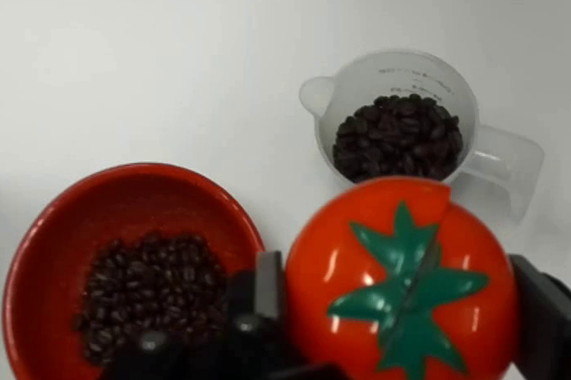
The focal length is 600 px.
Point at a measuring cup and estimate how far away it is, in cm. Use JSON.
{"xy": [502, 158], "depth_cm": 37.9}
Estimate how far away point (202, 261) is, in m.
0.40
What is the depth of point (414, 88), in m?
0.35
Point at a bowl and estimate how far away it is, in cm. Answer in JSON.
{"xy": [137, 199], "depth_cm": 38.9}
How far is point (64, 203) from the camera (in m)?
0.37
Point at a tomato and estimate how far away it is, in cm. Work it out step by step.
Position in the image: (403, 312)
Opposite edges: (308, 222), (507, 366)
Size in pixels = √((507 - 308)² + (366 - 222)²) = 246 px
Real size ≈ 5.7 cm
Distance = focal length · real size / size in pixels = 600 · 5.7 / 246 = 13.9 cm
